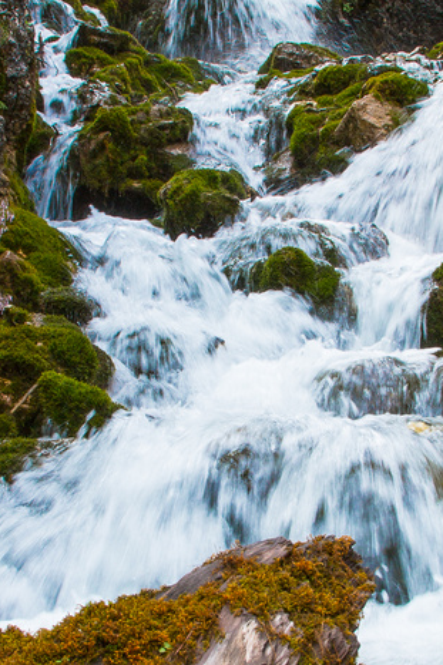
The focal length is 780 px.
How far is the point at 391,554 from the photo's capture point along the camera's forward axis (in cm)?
490

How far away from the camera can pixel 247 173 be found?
11548 mm

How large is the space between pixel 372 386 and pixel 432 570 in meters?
2.09

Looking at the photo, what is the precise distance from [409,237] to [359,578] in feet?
22.6

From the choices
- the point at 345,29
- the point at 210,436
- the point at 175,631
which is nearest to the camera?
the point at 175,631

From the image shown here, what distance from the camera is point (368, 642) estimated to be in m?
4.09

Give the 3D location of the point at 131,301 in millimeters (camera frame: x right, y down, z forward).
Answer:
(-982, -366, 8461)

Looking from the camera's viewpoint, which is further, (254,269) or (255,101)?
(255,101)

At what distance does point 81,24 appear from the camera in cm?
1364

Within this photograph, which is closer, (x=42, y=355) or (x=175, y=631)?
(x=175, y=631)

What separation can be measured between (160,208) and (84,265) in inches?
81.7

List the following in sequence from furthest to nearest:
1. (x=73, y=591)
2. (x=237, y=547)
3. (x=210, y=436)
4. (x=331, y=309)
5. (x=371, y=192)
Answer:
1. (x=371, y=192)
2. (x=331, y=309)
3. (x=210, y=436)
4. (x=73, y=591)
5. (x=237, y=547)

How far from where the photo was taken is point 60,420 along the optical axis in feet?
19.9

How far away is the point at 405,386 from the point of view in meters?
6.52

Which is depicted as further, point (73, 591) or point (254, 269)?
point (254, 269)

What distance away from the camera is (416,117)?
1028 cm

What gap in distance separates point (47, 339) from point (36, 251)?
1.65 m

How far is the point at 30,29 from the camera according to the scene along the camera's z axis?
929cm

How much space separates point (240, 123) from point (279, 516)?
8.47 meters

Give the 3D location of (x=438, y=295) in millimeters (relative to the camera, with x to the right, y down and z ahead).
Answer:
(2045, -395, 7733)

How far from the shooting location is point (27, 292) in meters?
7.31

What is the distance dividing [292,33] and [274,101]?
385 cm

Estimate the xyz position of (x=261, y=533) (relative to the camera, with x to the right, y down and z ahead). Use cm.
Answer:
(23, 121, 511)
